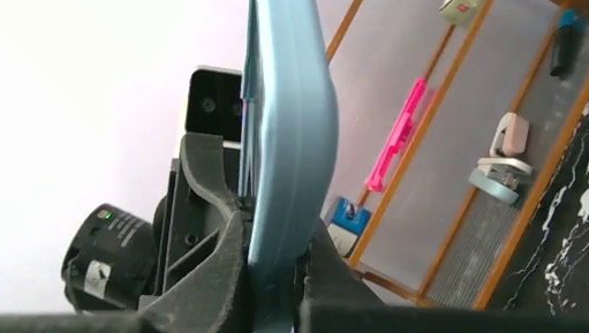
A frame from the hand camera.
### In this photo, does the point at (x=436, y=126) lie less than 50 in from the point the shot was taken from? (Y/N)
Y.

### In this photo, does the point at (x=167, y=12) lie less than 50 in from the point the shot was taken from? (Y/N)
Y.

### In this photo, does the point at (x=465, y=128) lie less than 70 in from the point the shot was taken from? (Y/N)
Y.

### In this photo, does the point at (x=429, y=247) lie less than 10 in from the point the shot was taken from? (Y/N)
N.

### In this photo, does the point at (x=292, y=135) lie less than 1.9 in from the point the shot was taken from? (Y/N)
N.

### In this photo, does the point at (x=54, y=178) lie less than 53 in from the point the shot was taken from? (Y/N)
Y.

